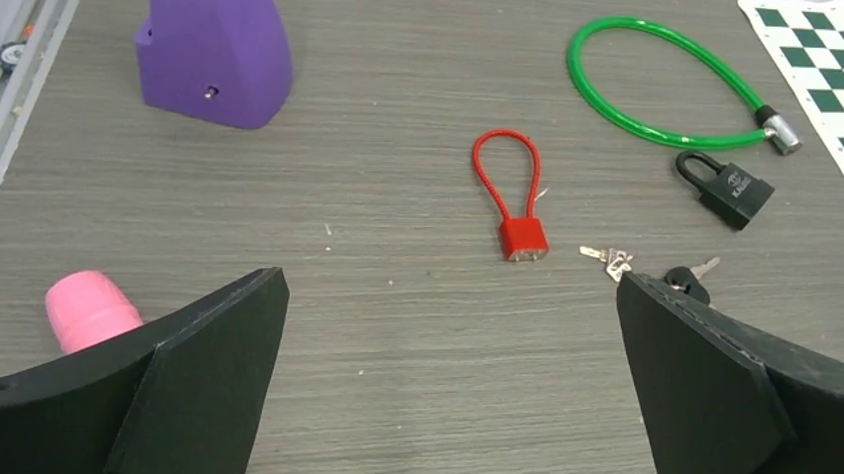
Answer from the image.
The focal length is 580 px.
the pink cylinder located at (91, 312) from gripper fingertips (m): 0.304
